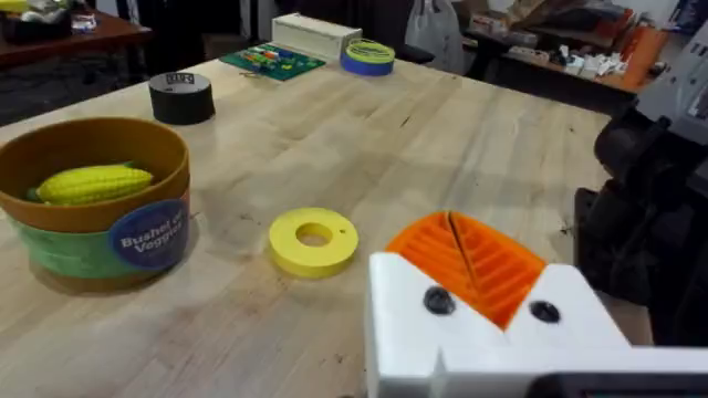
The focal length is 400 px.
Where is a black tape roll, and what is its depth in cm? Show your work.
Location: (180, 90)
Opposite edges: (151, 102), (210, 93)
Apparent span = sqrt((210 - 151)**2 + (102 - 93)**2) = 60 px
Physical span ~ 8.1 cm
Distance from the camera = focal length * physical span / apparent span = 400 * 8.1 / 60 = 54.0 cm
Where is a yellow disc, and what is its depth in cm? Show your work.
Location: (311, 261)
Opposite edges: (270, 243), (357, 243)
Apparent span = 357 - 270 = 87 px
Physical span ~ 8.5 cm
Distance from the camera = focal length * physical span / apparent span = 400 * 8.5 / 87 = 39.1 cm
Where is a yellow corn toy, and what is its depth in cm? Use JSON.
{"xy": [82, 186], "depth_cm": 33.4}
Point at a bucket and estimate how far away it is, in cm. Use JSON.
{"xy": [116, 238], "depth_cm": 29.4}
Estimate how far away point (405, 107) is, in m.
0.739
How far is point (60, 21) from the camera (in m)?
1.079
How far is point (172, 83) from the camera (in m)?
0.587
